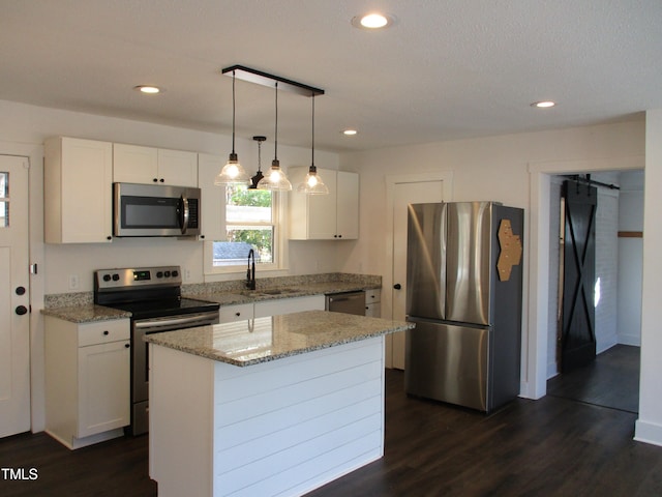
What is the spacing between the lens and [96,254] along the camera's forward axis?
4219 mm

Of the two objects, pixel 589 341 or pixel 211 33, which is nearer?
pixel 211 33

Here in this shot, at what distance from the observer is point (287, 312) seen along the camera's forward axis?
498 centimetres

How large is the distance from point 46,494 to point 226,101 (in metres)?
2.65

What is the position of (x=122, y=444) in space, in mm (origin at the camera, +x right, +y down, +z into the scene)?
(-1441, 1355, 3727)

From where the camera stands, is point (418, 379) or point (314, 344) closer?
point (314, 344)

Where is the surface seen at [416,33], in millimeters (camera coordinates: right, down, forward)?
(384, -966, 2426)

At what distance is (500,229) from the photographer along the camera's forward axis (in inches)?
175

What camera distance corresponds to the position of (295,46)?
2.62 metres

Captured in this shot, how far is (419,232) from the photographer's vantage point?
4.76 meters

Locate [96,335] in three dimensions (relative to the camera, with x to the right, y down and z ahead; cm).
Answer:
(-158, 59, 364)

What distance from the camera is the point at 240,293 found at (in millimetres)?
5023

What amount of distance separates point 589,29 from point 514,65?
22.1 inches

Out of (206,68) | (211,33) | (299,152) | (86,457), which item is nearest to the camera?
(211,33)

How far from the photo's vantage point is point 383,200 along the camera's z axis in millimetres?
5895

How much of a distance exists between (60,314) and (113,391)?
25.6 inches

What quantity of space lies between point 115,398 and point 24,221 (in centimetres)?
143

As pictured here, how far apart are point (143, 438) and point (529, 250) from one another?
3.50 meters

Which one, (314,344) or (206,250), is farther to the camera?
(206,250)

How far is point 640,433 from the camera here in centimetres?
386

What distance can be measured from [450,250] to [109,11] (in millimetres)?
3187

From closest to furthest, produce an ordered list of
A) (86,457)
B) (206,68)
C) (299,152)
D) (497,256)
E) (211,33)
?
(211,33) < (206,68) < (86,457) < (497,256) < (299,152)

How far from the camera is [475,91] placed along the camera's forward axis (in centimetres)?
342
